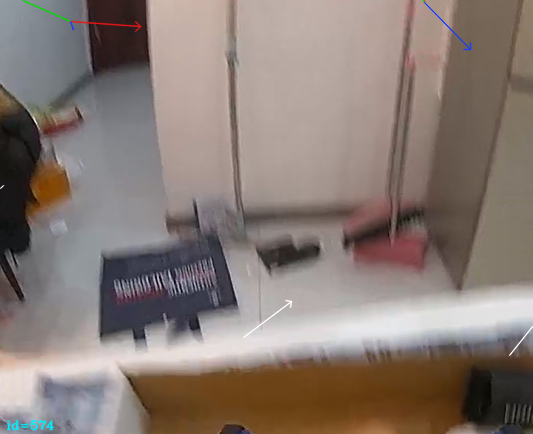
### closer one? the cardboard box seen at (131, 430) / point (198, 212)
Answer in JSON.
{"estimate": "cardboard box seen at (131, 430)"}

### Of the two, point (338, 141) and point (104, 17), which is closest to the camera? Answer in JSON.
{"estimate": "point (338, 141)"}

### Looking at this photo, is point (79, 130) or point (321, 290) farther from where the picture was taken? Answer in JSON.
{"estimate": "point (79, 130)"}

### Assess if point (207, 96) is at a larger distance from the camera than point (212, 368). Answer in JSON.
{"estimate": true}

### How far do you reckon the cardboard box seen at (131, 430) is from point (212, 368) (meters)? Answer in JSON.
{"estimate_m": 0.05}

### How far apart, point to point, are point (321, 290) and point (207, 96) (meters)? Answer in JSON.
{"estimate_m": 0.71}

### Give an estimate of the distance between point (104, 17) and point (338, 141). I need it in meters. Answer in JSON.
{"estimate_m": 3.07}

